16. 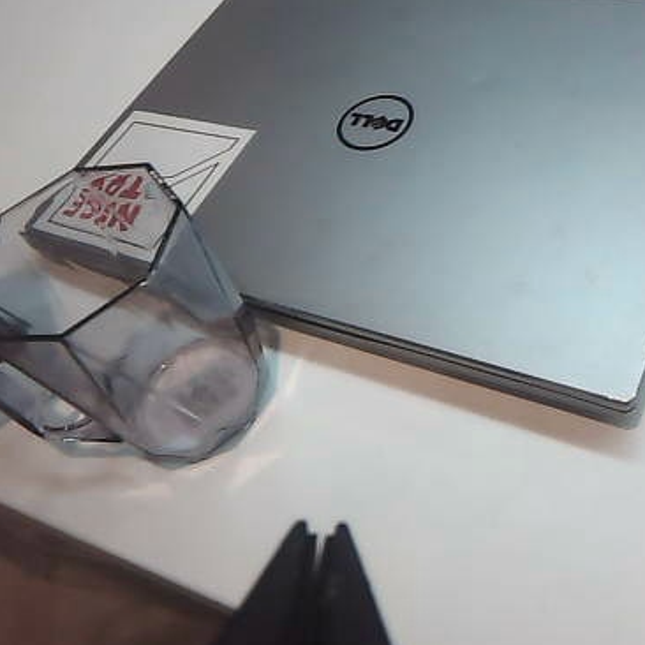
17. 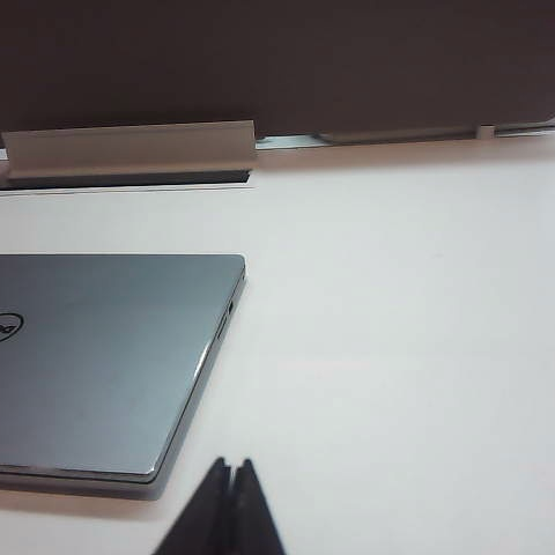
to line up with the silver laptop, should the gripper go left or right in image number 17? Left
